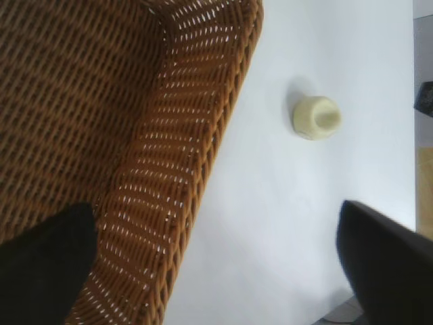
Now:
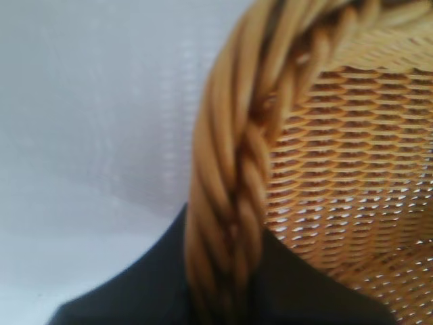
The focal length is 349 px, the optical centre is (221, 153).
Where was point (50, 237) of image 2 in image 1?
out of view
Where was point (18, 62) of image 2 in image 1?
out of view
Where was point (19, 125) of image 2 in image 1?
out of view
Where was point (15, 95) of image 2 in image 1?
out of view
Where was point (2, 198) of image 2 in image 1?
out of view
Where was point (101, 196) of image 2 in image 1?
out of view
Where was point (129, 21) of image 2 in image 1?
out of view
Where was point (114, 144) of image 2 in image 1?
out of view
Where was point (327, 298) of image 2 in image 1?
on the gripper
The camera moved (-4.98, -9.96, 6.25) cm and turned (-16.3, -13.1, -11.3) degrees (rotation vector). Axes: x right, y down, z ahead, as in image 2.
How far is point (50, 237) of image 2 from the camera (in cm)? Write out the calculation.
Match in image 1: out of view, so can't triangulate
Depth ~ 18.6 cm
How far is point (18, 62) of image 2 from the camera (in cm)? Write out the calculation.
Match in image 1: out of view, so can't triangulate
Depth ~ 15.6 cm
